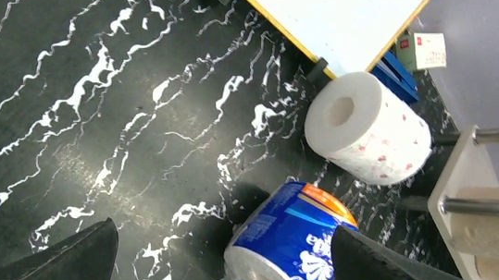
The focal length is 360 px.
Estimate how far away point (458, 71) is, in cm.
65.5
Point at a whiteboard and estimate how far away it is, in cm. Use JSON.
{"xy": [342, 9], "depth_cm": 41.5}
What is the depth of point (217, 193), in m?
0.396
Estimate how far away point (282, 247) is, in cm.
33.6
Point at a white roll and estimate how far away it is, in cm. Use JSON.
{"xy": [360, 127], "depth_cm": 39.7}
